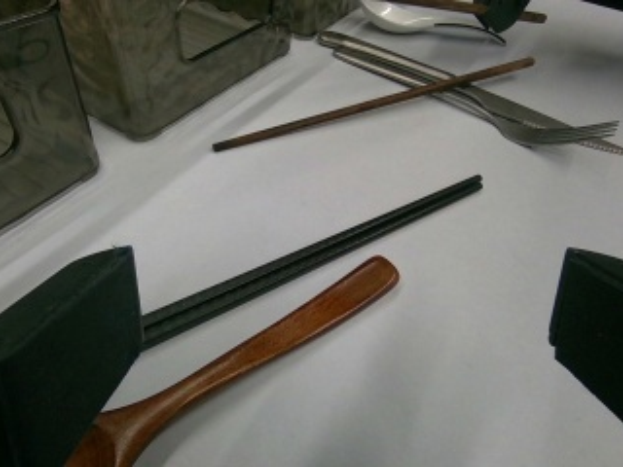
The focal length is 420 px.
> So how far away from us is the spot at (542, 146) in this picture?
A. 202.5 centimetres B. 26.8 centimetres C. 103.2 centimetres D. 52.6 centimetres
B
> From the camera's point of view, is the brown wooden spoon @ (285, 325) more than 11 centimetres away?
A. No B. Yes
B
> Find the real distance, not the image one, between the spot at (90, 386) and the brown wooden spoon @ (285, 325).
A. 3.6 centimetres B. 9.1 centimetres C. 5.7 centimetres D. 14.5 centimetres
B
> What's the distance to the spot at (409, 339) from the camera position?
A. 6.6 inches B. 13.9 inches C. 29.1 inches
A
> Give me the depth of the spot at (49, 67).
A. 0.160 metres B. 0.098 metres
A
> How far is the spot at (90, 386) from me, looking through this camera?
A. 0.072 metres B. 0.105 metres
A
